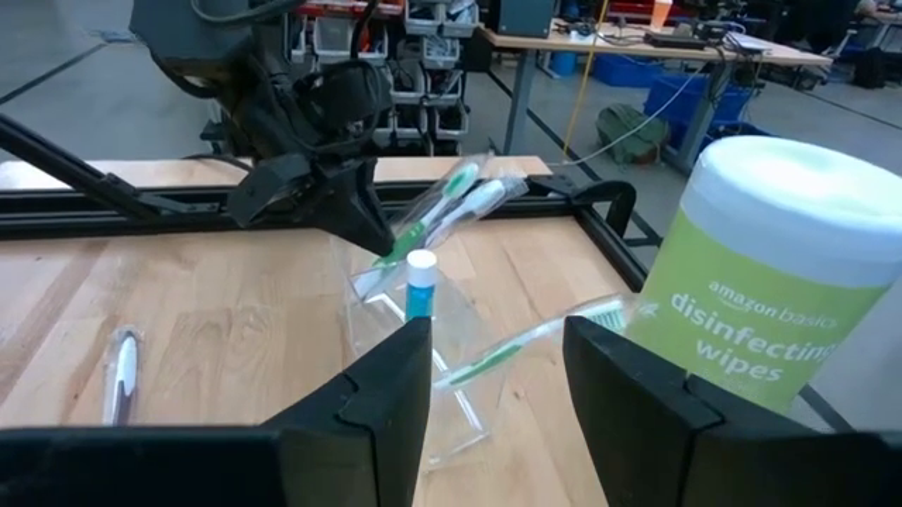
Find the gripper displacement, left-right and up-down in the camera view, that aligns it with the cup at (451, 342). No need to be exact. Left 0 in; down 6 in.
